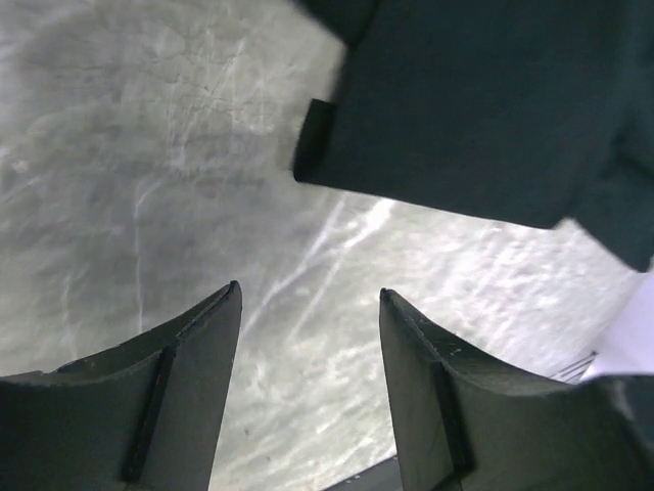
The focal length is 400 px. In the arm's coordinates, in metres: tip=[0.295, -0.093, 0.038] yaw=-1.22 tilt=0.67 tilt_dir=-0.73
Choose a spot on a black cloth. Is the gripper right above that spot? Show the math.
Black cloth: pixel (498, 109)
Spot straight below the gripper: (269, 255)
Offset right in the image ≈ 0.114 m
Offset up in the image ≈ 0.049 m
Image right, in the arm's axes = (cos(yaw), sin(yaw)) = (cos(-1.22), sin(-1.22)) = (0.344, -0.939)
Image up, in the arm's axes = (-sin(yaw), cos(yaw)) = (0.939, 0.344)
Move = offset right * image right + offset up * image up = 0.114 * (0.344, -0.939) + 0.049 * (0.939, 0.344) = (0.085, -0.090) m
New position = tip + move = (0.295, -0.093) + (0.085, -0.090) = (0.380, -0.183) m
Length of the move = sqrt(0.085^2 + (-0.090)^2) = 0.124 m
Lined up (within 0.02 m)? 0.124 >= 0.02, so no
